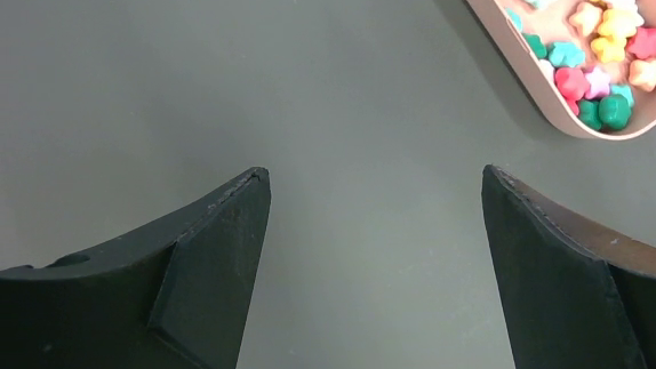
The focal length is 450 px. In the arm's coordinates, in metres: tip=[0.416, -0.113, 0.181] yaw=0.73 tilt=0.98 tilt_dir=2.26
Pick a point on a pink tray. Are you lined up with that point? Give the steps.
Pink tray: pixel (554, 19)
Where the gripper would land if it went straight down: (365, 173)
Gap right in the picture: about 0.134 m
Gap up in the picture: about 0.108 m
Picture right, in the arm's axes = (cos(yaw), sin(yaw)) = (cos(0.73), sin(0.73)) = (0.745, 0.667)
Picture up, in the arm's axes = (-sin(yaw), cos(yaw)) = (-0.667, 0.745)
Move = gap right * picture right + gap up * picture up = 0.134 * (0.745, 0.667) + 0.108 * (-0.667, 0.745) = (0.028, 0.170) m
New position = tip + move = (0.416, -0.113) + (0.028, 0.170) = (0.444, 0.057) m
Length of the move = sqrt(0.028^2 + 0.170^2) = 0.172 m
Lined up (within 0.02 m)? 0.172 >= 0.02, so no
